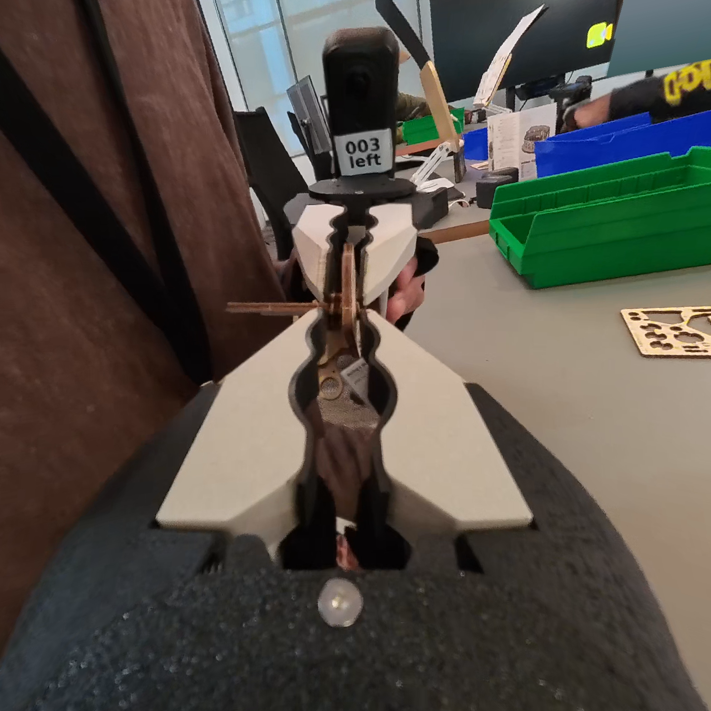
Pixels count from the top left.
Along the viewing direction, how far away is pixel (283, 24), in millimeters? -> Estimated at 4210 mm.
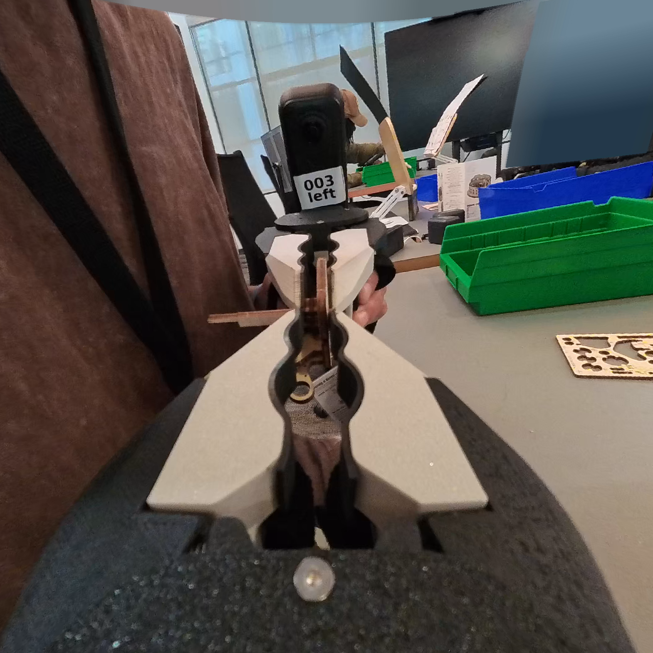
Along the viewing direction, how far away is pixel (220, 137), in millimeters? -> Estimated at 4898 mm.
